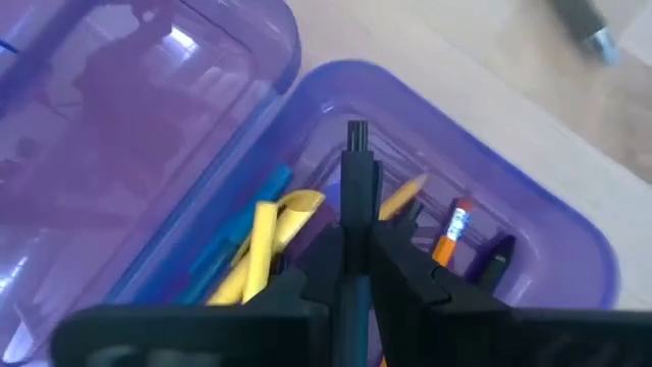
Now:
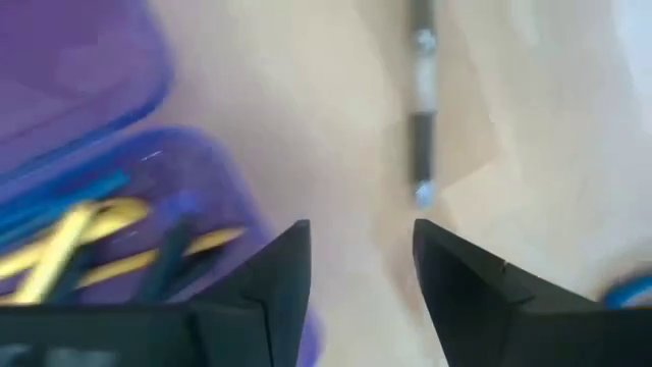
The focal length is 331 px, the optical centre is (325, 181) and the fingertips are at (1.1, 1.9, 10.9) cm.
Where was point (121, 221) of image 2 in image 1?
[302, 215]
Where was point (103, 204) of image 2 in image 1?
[280, 203]
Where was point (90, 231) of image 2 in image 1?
[279, 233]
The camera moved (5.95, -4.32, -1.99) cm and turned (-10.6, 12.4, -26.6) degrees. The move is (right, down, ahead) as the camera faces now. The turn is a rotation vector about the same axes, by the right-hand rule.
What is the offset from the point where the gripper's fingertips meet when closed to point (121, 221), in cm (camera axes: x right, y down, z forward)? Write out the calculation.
Match in image 1: (302, 215)
Lens distortion: small
Without the rotation = (302, 215) rotated by (10.6, -12.4, 26.6) degrees = (231, 124)
Parallax in x = 231 - 121 = 110 px
Pixels from centre = 231 - 325 = -94 px
Depth = (focal length * move right - pixels from centre * move ahead) / parallax = (331 * 5.95 - (-94) * (-1.99)) / 110 = (1969.45 - 187.06) / 110 = 1782.39 / 110 = 16.2 cm
Right of the camera = (x - centre x) * depth / focal length = (121 - 325) * 16.2 / 331 = -10.0 cm
Down from the camera = (y - centre y) * depth / focal length = (221 - 181) * 16.2 / 331 = 2.0 cm
Offset = (right, down, depth) - fingertips = (-10.0, 2.0, 16.2) - (1.1, 1.9, 10.9) = (-11.1, 0.1, 5.3) cm
Between the fingers? no
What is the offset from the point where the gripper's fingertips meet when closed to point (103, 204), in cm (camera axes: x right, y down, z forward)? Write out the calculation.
Match in image 1: (280, 203)
Lens distortion: small
Without the rotation = (280, 203) rotated by (10.6, -12.4, 26.6) degrees = (214, 102)
Parallax in x = 214 - 103 = 111 px
Pixels from centre = 214 - 325 = -111 px
Depth = (focal length * move right - pixels from centre * move ahead) / parallax = (331 * 5.95 - (-111) * (-1.99)) / 111 = (1969.45 - 220.89) / 111 = 1748.56 / 111 = 15.8 cm
Right of the camera = (x - centre x) * depth / focal length = (103 - 325) * 15.8 / 331 = -10.6 cm
Down from the camera = (y - centre y) * depth / focal length = (204 - 181) * 15.8 / 331 = 1.1 cm
Offset = (right, down, depth) - fingertips = (-10.6, 1.1, 15.8) - (1.1, 1.9, 10.9) = (-11.7, -0.8, 4.9) cm
Between the fingers? no
